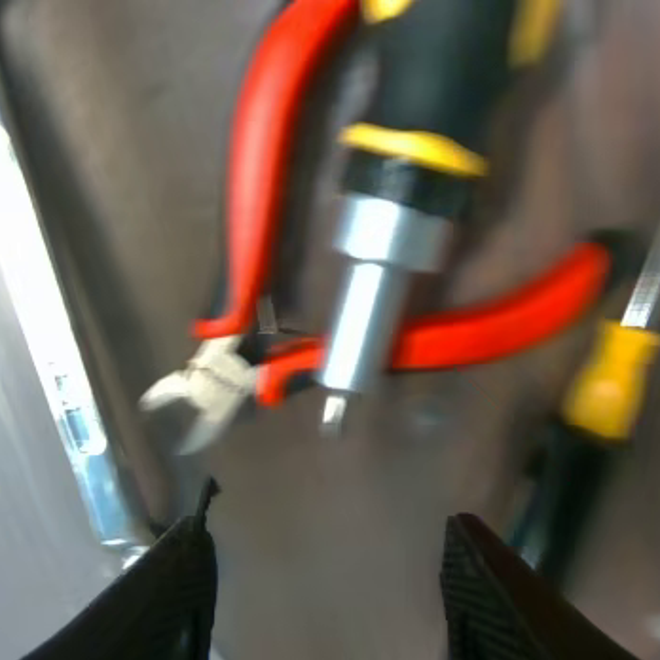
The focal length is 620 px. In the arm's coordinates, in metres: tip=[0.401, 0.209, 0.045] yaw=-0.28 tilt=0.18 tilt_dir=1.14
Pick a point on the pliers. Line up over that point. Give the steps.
Pliers: pixel (238, 372)
Going straight down, the gripper lands at: (320, 427)
Gap right in the picture ≈ -0.019 m
Gap up in the picture ≈ 0.018 m
Picture right, in the arm's axes = (cos(yaw), sin(yaw)) = (cos(-0.28), sin(-0.28)) = (0.961, -0.276)
Picture up, in the arm's axes = (-sin(yaw), cos(yaw)) = (0.276, 0.961)
Move = gap right × picture right + gap up × picture up = -0.019 × (0.961, -0.276) + 0.018 × (0.276, 0.961) = (-0.013, 0.023) m
New position = tip + move = (0.401, 0.209) + (-0.013, 0.023) = (0.388, 0.232) m
Length of the move = √((-0.013)² + 0.023²) = 0.026 m
Lined up already (within 0.02 m)? 0.026 ≥ 0.02, so no
